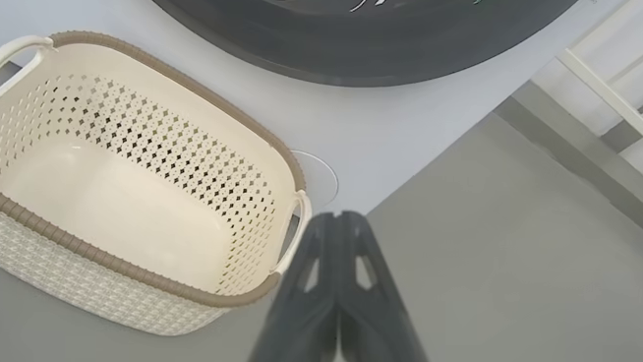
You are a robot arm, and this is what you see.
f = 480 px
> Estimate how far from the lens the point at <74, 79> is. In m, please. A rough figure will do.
The camera is 0.49 metres from the point at <74, 79>.
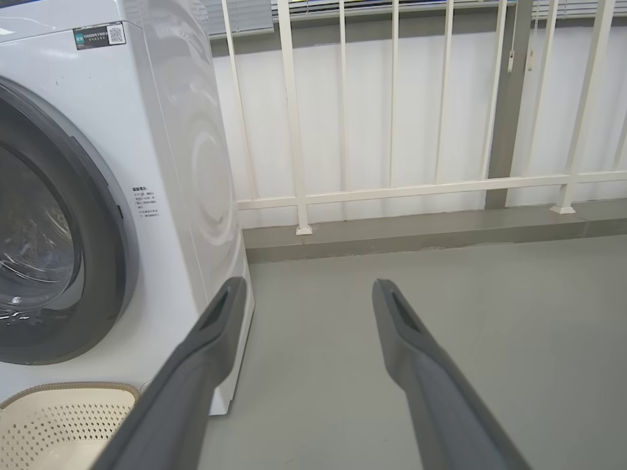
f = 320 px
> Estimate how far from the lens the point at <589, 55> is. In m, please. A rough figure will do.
The camera is 1.18 metres from the point at <589, 55>.
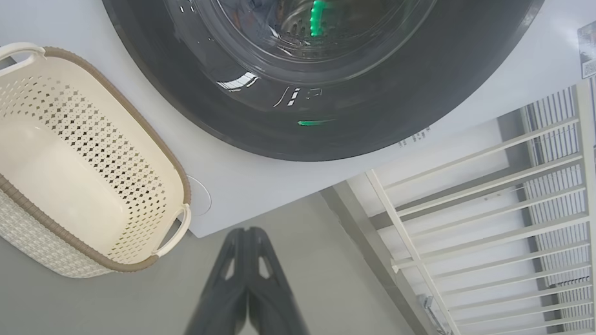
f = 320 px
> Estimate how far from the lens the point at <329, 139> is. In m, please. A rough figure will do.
The camera is 0.42 metres from the point at <329, 139>.
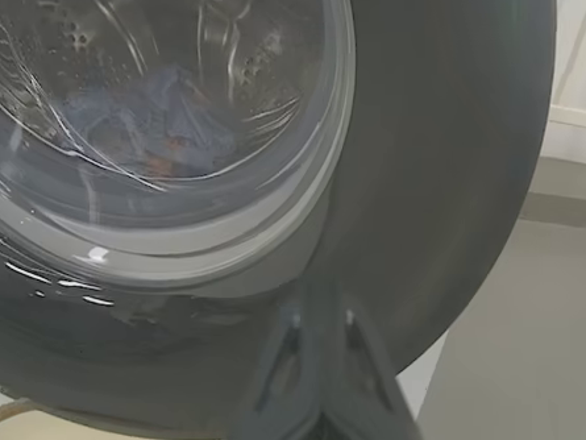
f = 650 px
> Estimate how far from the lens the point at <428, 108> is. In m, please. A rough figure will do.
The camera is 0.30 metres from the point at <428, 108>.
